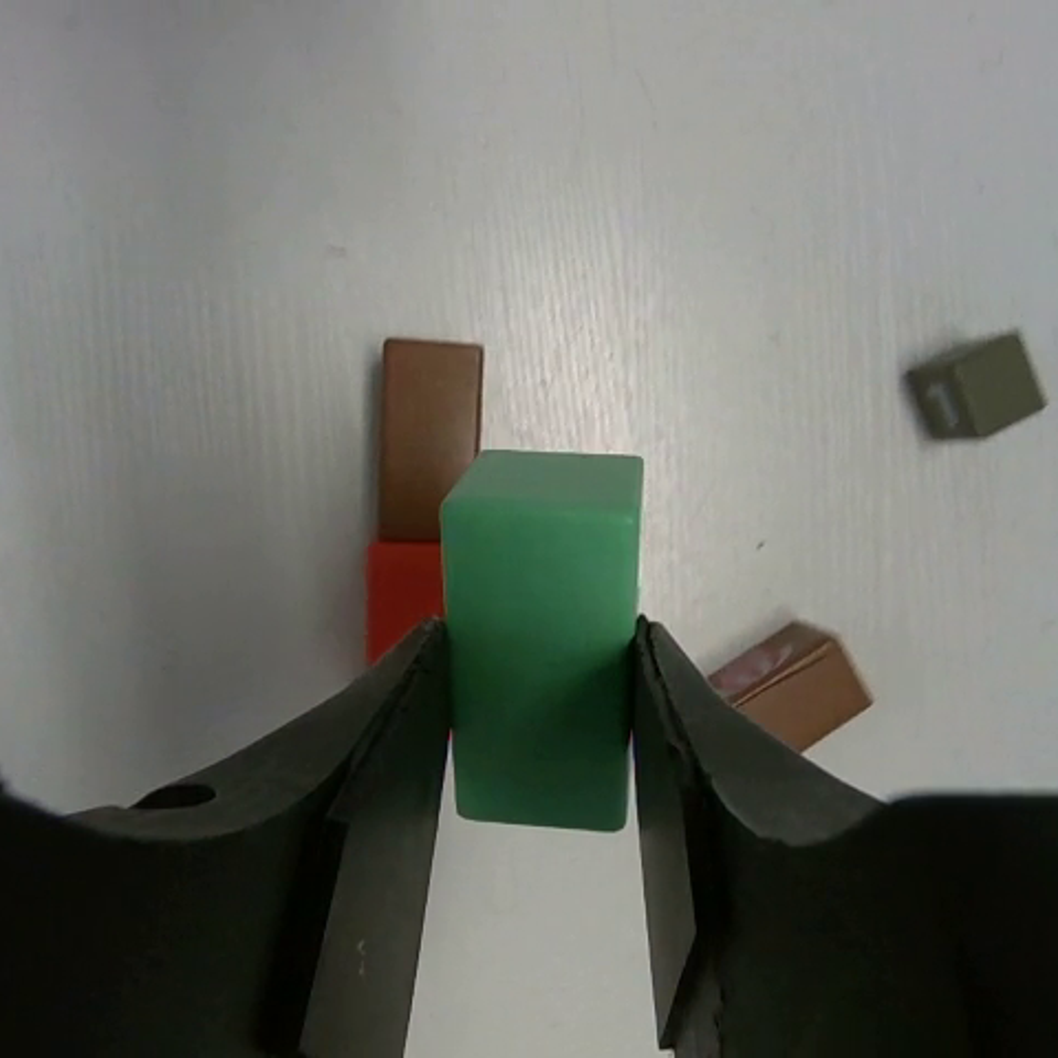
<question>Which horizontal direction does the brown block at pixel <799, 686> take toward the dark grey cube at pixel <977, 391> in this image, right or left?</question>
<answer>right</answer>
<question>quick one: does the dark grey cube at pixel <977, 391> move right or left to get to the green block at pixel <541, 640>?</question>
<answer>left</answer>
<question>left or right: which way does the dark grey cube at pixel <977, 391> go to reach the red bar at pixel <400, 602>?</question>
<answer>left</answer>
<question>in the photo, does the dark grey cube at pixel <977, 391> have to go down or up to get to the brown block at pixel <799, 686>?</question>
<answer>down</answer>
